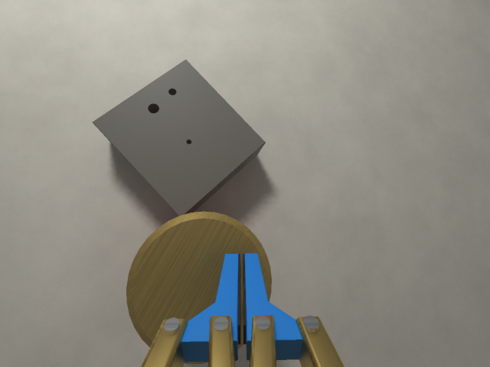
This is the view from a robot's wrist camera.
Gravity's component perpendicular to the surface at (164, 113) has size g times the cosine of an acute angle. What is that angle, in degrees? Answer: 0°
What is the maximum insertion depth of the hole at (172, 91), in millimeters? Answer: 8 mm
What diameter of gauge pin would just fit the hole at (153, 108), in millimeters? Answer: 9 mm
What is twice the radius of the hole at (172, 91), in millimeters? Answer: 7 mm
